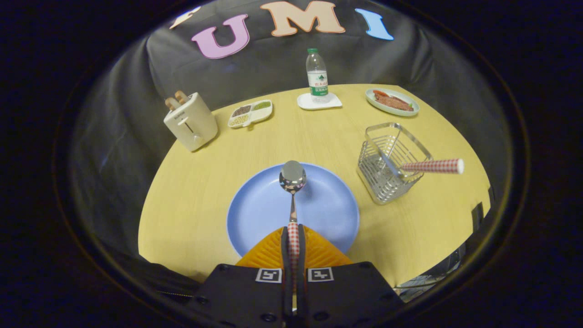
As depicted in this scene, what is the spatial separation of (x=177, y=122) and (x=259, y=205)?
0.361m

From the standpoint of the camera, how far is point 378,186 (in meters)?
0.200

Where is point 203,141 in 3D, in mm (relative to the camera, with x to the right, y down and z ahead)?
(-291, -103, 405)

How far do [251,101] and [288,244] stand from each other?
2.146 feet

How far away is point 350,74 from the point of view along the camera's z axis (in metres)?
0.537

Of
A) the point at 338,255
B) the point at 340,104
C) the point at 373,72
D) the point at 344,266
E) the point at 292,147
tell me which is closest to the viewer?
the point at 344,266

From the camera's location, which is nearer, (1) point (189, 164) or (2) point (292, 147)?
(2) point (292, 147)

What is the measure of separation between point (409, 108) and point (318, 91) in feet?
0.986

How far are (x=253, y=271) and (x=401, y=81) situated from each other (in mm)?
981

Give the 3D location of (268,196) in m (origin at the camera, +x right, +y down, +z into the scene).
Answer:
(-0.047, 0.053, 0.256)

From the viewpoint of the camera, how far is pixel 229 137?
0.415 m

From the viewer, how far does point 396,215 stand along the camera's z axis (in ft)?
0.634

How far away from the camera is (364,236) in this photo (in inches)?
7.36

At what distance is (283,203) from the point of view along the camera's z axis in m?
0.243

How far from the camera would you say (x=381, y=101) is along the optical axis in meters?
0.367

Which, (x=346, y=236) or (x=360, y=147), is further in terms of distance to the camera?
(x=360, y=147)

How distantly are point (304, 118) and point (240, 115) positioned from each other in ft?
0.730

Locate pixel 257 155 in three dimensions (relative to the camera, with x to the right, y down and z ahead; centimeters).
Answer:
(-8.8, -3.9, 33.9)

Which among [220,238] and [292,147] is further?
[292,147]

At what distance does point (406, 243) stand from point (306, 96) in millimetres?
562

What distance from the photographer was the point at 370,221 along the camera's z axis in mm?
199

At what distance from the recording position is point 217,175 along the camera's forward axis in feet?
1.053

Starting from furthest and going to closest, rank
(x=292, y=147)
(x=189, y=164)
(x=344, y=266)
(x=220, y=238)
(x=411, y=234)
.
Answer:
(x=189, y=164), (x=292, y=147), (x=220, y=238), (x=411, y=234), (x=344, y=266)
